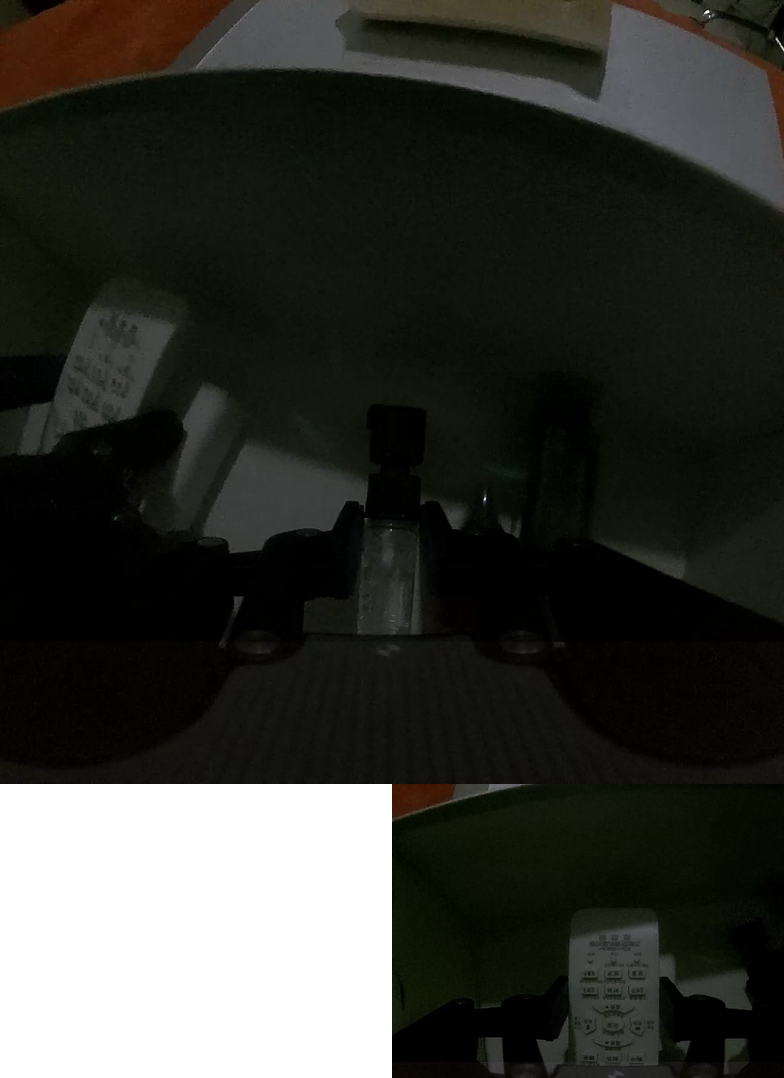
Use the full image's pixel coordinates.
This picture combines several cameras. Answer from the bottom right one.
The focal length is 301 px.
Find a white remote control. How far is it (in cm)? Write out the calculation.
Location: (613, 952)
Endpoints: (568, 987), (658, 987)
Span in pixels = 658 - 568 = 90 px
Real span ≈ 3.8 cm
Distance = focal length · real span / span in pixels = 301 · 3.8 / 90 = 12.7 cm
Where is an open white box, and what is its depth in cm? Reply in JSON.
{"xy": [577, 844], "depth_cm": 13.3}
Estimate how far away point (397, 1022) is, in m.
0.10
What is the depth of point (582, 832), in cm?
12.7
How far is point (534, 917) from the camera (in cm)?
18.6
